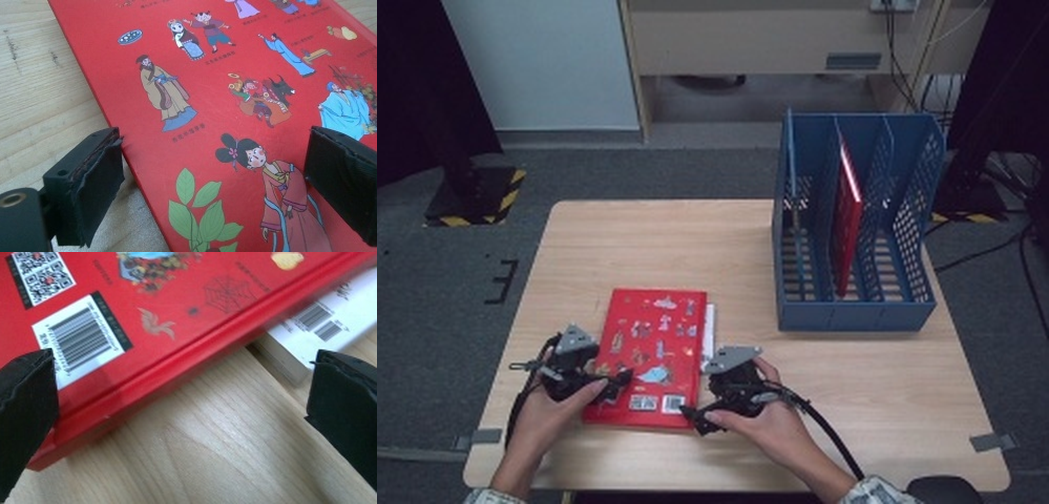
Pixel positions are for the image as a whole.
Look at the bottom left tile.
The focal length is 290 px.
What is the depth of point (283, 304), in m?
0.11
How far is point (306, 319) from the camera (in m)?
0.11
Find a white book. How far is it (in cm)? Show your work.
Position in the image: (357, 296)
Endpoints: (345, 284), (375, 325)
Size in pixels = √((375 - 345)² + (325 - 284)²) = 51 px
True size ≈ 2.0 cm
Depth = focal length × true size / size in pixels = 290 × 2.0 / 51 = 11.4 cm
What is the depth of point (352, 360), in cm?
7.5
